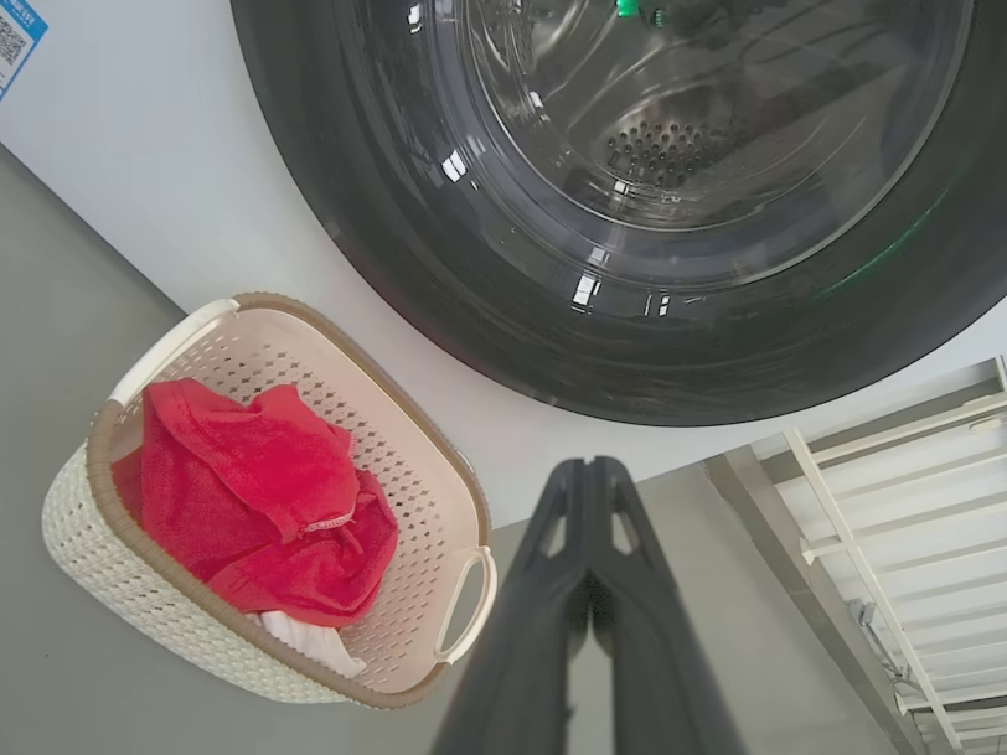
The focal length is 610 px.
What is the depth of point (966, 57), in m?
0.306
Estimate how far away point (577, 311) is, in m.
0.411
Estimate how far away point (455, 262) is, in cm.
38.9
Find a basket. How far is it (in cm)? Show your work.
Pixel: (254, 342)
Edge pixels: (181, 656), (397, 387)
Apparent size = sqrt((397 - 181)^2 + (656 - 387)^2) = 345 px
Physical size: about 23.0 cm
Distance from the camera = focal length * physical size / apparent size = 610 * 23.0 / 345 = 40.7 cm
